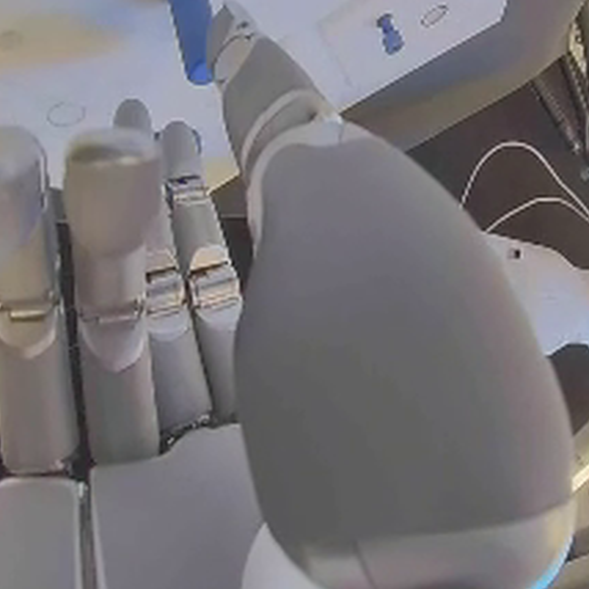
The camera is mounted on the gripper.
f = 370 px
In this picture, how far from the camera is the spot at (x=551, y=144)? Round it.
26 in
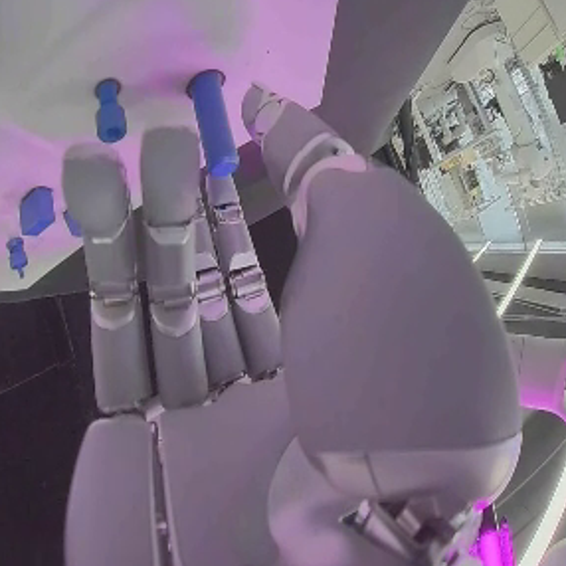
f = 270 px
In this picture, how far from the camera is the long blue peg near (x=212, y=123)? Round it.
4 in
